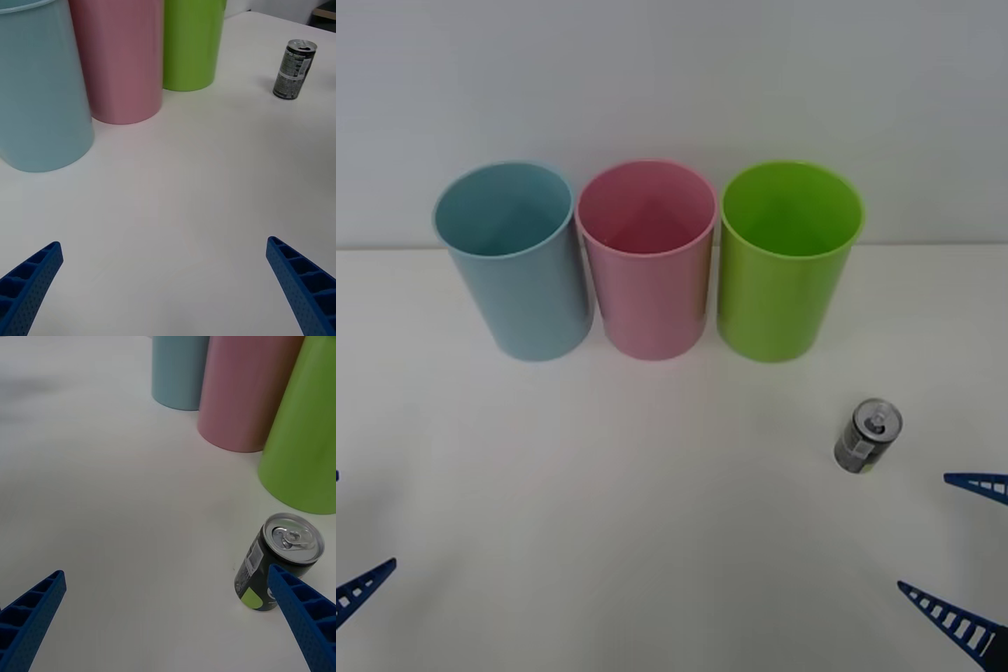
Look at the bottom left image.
> What distance separates point (173, 578) from the camera?
a: 12 inches
b: 50 inches
c: 20 inches
d: 31 inches
a
> How far does the camera sit from point (172, 421)?
a: 42 inches
b: 21 inches
b
> Of point (203, 658) and point (79, 436), which has the smaller depth?
a: point (79, 436)
b: point (203, 658)
b
> Note to self: check how much farther point (135, 458) is from the camera than point (278, 340).
a: 7 inches
b: 4 inches
c: 14 inches
d: 2 inches
b
> Tell me how far into the scene point (58, 421) sits, measured from the camera.
a: 20 inches
b: 33 inches
c: 54 inches
d: 88 inches
a
> So how far is point (173, 578) from point (135, 458)?
a: 9 inches
b: 5 inches
c: 17 inches
d: 2 inches
a
